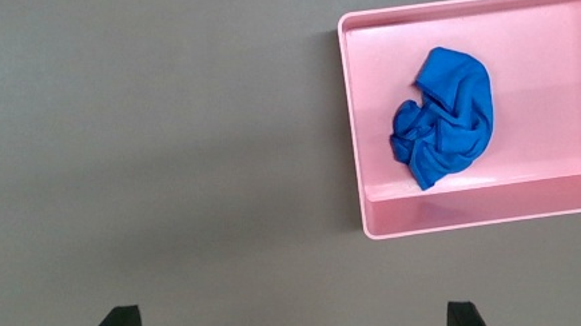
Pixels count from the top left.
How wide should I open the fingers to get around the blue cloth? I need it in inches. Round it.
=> 4
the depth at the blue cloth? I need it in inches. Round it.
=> 24
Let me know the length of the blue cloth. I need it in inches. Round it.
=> 6
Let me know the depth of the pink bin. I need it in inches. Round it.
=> 25
